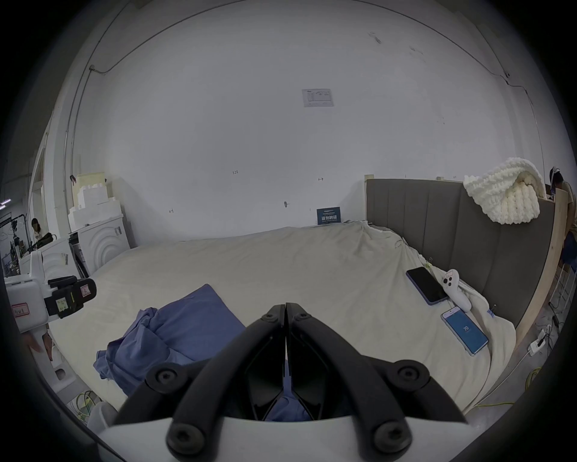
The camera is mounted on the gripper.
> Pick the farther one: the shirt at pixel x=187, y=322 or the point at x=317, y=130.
point at x=317, y=130
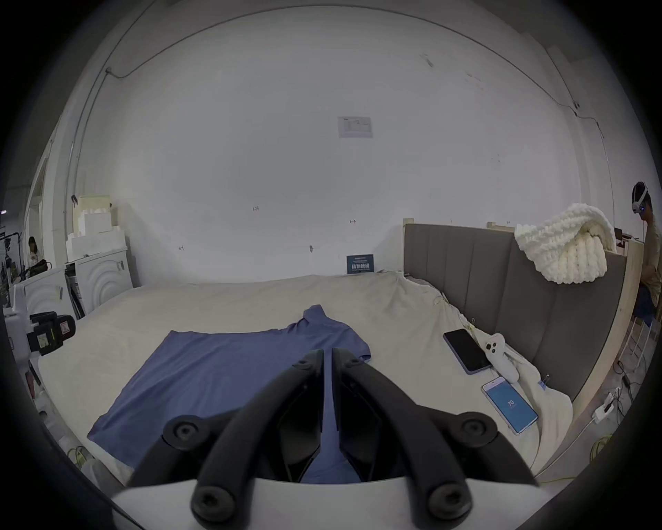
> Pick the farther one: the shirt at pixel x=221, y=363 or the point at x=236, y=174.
point at x=236, y=174
